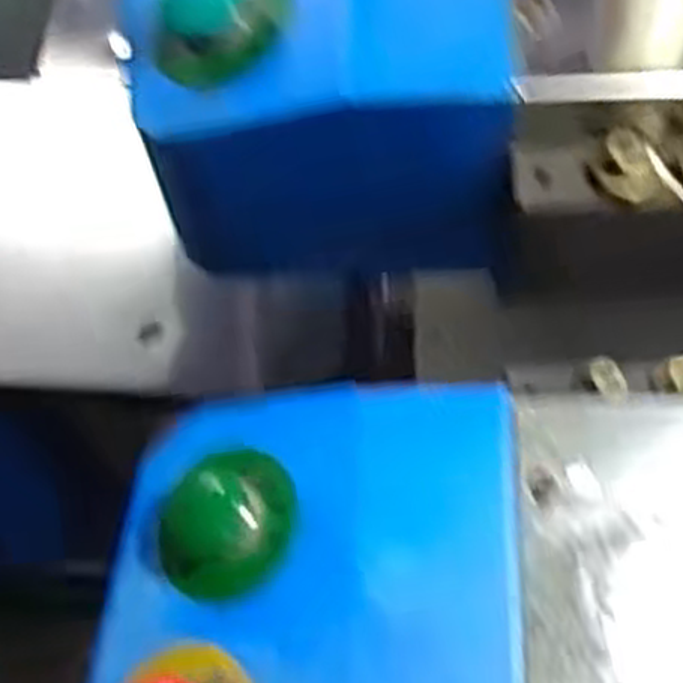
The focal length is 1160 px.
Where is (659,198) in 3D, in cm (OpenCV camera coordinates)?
(11.5, -5.1, 41.2)

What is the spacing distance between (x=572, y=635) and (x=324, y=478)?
10.4 centimetres

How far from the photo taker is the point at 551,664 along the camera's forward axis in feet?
1.328

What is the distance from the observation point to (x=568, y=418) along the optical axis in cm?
43.5

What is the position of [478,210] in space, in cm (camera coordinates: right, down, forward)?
(5.5, -5.3, 46.2)

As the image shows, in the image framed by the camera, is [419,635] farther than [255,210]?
No

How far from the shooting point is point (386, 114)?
0.406 metres

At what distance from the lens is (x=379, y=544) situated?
42.4cm

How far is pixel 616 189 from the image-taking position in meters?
0.407

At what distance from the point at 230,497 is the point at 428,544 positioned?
0.077 metres

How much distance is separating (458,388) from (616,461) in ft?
0.209

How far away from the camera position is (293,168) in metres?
0.443

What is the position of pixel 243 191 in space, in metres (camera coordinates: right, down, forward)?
(-0.039, -0.060, 0.458)

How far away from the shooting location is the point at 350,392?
45.2cm

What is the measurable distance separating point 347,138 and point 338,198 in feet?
0.145

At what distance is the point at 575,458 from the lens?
0.429 m

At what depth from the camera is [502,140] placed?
1.375 ft

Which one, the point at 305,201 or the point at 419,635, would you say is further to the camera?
the point at 305,201

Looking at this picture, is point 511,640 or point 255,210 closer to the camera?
point 511,640

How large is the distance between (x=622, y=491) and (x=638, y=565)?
1.03 inches

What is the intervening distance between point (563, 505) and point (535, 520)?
0.040 feet
